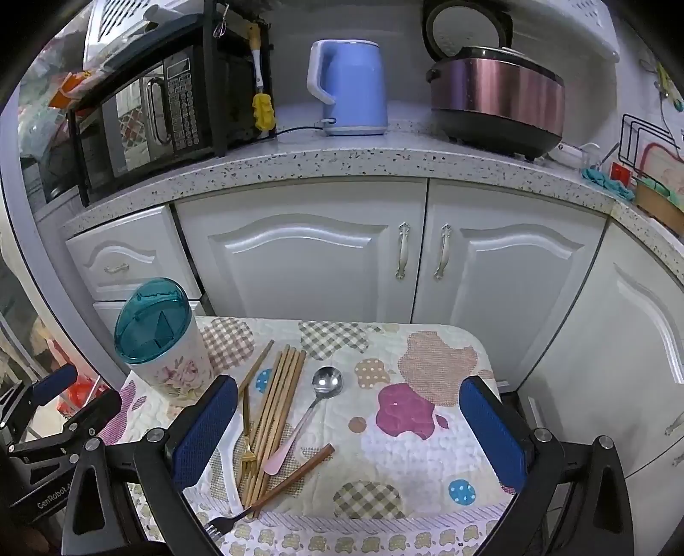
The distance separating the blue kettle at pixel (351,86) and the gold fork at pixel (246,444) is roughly 65.9cm.
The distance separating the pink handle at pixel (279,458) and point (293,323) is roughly 22.1cm.
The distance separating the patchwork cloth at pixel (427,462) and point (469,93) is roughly 60.2cm.
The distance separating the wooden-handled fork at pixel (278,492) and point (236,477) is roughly 5.3cm.
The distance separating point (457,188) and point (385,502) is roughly 42.9cm.
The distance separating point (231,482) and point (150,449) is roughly 24.4cm.
